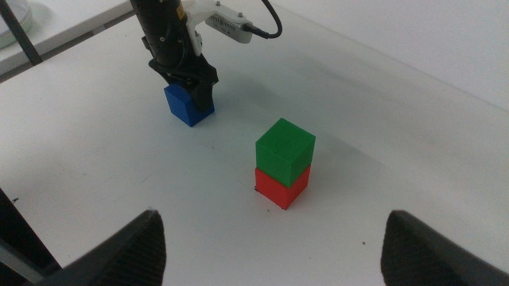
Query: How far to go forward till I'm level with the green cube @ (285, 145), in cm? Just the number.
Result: 27.3
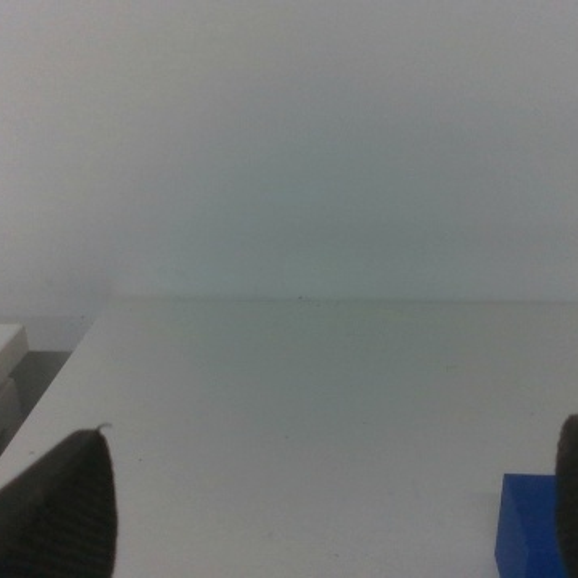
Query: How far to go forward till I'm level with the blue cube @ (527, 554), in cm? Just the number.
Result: 15.1
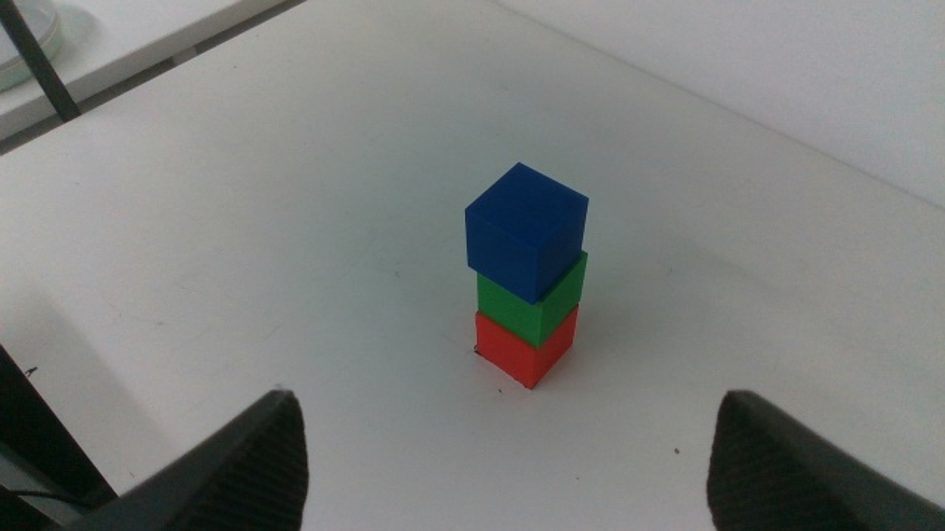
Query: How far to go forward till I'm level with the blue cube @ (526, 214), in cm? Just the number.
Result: 24.7
